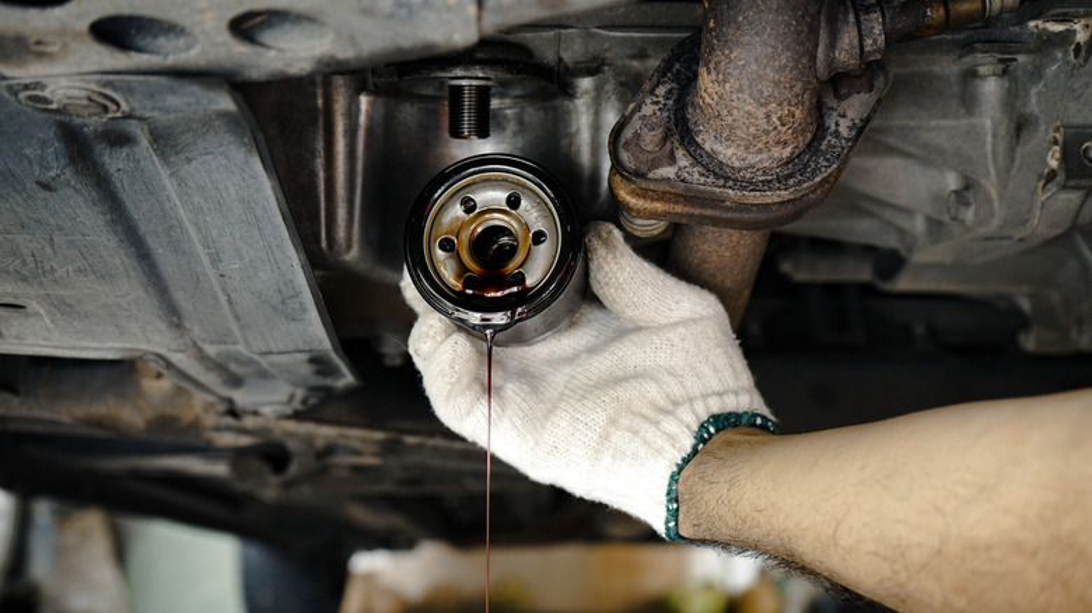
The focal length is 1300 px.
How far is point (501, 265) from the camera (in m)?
0.522
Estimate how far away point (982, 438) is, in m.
0.406
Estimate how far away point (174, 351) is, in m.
0.559
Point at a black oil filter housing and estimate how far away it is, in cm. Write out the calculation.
Pixel: (497, 248)
Edges: (440, 172), (557, 326)
Apparent size = √((557 - 440)² + (326 - 172)²) = 193 px
True size ≈ 7.7 cm
Distance from the camera = focal length · true size / apparent size = 1300 · 7.7 / 193 = 51.9 cm
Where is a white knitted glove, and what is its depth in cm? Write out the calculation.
Pixel: (601, 385)
Edges: (424, 382), (760, 396)
Apparent size = √((760 - 424)² + (396 - 382)²) = 336 px
True size ≈ 14.2 cm
Distance from the camera = focal length · true size / apparent size = 1300 · 14.2 / 336 = 54.9 cm
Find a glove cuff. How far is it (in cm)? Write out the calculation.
Pixel: (697, 445)
Edges: (664, 536), (745, 412)
Apparent size = √((745 - 664)² + (536 - 412)²) = 148 px
True size ≈ 6.0 cm
Distance from the camera = focal length · true size / apparent size = 1300 · 6.0 / 148 = 52.7 cm
